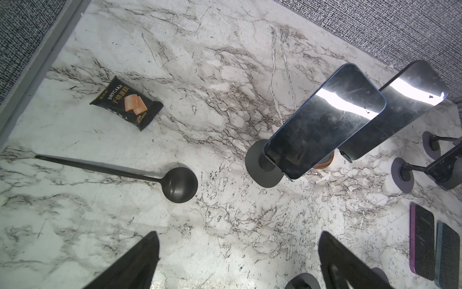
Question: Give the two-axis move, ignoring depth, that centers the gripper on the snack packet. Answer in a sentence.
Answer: I'd say 16.5 centimetres to the left and 4.2 centimetres up.

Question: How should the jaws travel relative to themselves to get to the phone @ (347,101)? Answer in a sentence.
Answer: I'd say 13.1 centimetres to the right, 4.7 centimetres up and 13.0 centimetres forward.

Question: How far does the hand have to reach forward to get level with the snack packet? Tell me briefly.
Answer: Estimated 17.1 centimetres.

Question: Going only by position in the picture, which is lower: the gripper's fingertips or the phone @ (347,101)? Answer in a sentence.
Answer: In the picture, the gripper's fingertips appear lower than the phone @ (347,101).

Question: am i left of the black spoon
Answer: no

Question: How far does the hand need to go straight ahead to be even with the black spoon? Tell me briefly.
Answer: Looks like 12.3 centimetres.

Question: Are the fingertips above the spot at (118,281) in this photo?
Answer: Yes.

